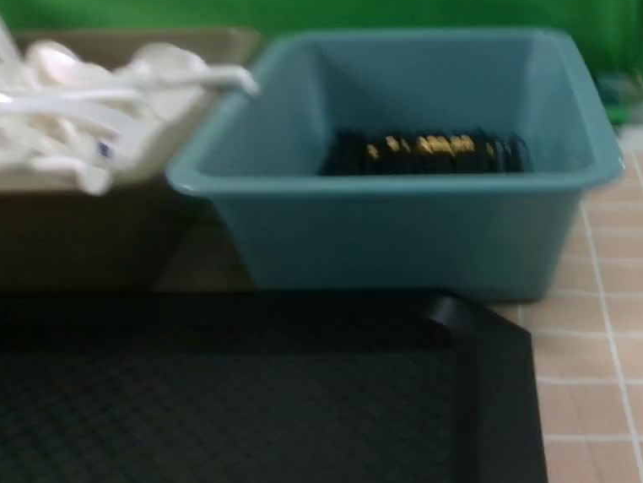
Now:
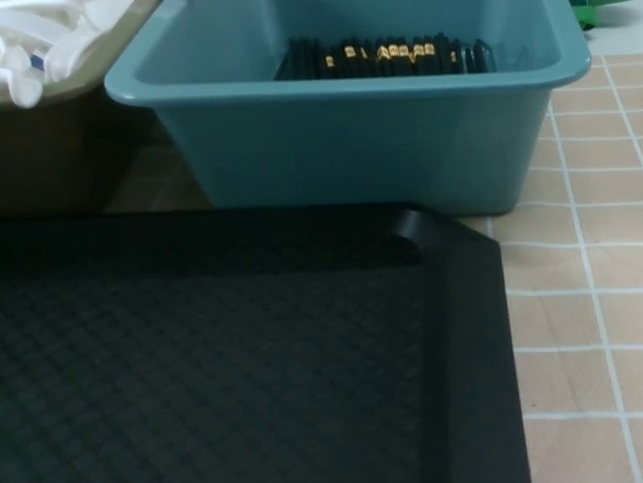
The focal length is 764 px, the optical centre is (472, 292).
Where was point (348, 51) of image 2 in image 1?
[390, 141]
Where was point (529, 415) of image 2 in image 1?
out of view
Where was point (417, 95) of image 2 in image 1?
[455, 191]
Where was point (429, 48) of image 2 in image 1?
[467, 141]
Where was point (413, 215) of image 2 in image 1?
[446, 301]
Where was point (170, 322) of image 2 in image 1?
[211, 399]
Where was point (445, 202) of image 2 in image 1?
[478, 289]
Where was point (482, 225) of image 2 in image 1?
[512, 313]
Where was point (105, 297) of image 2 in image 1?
[151, 373]
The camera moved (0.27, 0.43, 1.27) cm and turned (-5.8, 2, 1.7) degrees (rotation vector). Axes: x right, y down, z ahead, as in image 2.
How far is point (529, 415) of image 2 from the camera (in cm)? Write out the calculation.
Match in image 1: out of view, so can't triangulate
Depth by eye ≈ 31.4 cm
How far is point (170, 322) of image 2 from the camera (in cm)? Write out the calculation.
Match in image 1: (211, 399)
Lens distortion: small
Without the rotation = (211, 399) rotated by (5.8, -2, -1.7) degrees = (186, 330)
Parallax in x = 186 - 170 = 16 px
Pixels from centre = 186 - 472 = -286 px
Depth = (focal length × move right - pixels from centre × move ahead) / parallax = (764 × 0.27 - (-286) × 1.27) / 16 = (206.28 - (-363.22)) / 16 = 569.5 / 16 = 35.6 cm
